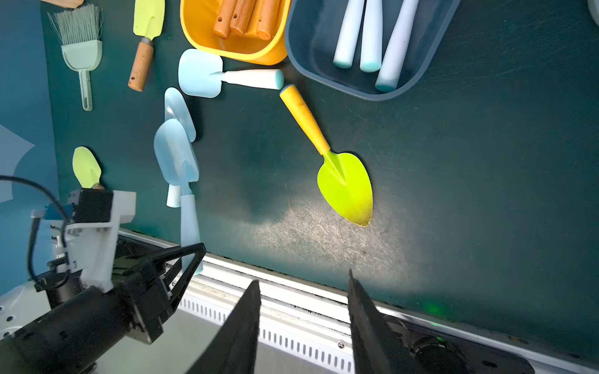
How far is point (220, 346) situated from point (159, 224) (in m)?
0.468

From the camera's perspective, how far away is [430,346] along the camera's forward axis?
282 mm

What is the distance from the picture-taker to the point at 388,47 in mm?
256

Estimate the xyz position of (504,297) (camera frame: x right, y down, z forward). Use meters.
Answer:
(0.260, 0.143, 0.266)

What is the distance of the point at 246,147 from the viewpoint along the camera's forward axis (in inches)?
14.08

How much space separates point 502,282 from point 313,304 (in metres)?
0.257

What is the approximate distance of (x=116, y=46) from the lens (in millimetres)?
426

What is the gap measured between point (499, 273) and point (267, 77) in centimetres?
38.8

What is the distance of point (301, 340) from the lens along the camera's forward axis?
363 mm

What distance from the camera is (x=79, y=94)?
47.8cm

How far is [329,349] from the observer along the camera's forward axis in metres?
0.348

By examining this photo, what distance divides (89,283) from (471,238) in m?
0.416

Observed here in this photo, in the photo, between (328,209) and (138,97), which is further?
(138,97)

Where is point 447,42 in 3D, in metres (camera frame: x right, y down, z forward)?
(0.180, -0.152, 0.254)

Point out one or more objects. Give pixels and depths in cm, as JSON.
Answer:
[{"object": "held blue shovel", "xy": [176, 155], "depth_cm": 32.5}]

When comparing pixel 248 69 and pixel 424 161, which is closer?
pixel 424 161

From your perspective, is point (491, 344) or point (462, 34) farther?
point (491, 344)

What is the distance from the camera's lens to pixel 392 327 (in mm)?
303
